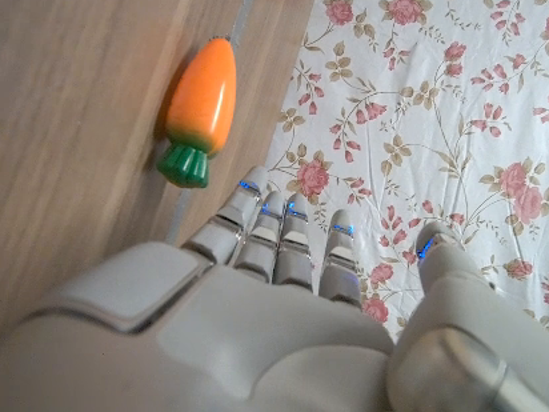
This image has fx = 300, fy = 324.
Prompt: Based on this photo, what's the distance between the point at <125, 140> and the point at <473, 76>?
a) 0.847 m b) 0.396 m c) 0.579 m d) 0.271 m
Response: c)

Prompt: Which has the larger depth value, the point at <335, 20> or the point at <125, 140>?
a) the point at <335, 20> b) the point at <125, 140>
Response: a)

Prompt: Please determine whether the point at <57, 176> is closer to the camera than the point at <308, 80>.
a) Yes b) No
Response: a)

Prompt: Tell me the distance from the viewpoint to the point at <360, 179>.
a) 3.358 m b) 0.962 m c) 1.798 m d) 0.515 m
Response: d)

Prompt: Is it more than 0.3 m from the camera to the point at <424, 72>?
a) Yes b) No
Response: a)

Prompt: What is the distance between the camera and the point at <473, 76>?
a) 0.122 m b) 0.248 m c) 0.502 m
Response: c)

